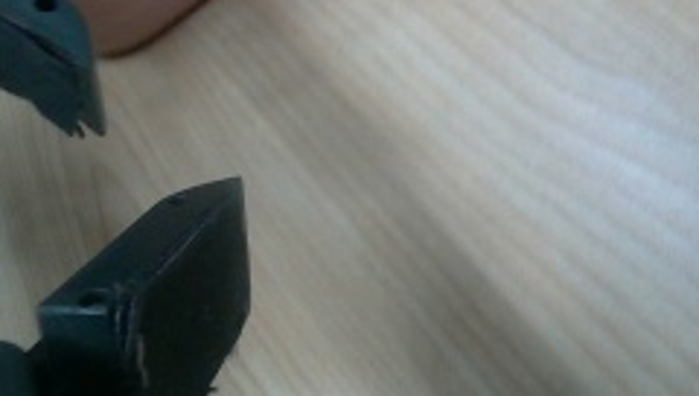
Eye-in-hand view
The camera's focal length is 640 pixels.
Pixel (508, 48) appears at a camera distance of 17 cm.
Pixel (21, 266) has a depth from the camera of 21 cm.
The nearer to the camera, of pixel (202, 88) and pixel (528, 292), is pixel (528, 292).
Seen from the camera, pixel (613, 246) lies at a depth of 13 cm.
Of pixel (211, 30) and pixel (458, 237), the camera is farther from pixel (211, 30).
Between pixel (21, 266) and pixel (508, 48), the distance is 16 cm.
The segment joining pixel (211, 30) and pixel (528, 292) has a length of 15 cm.
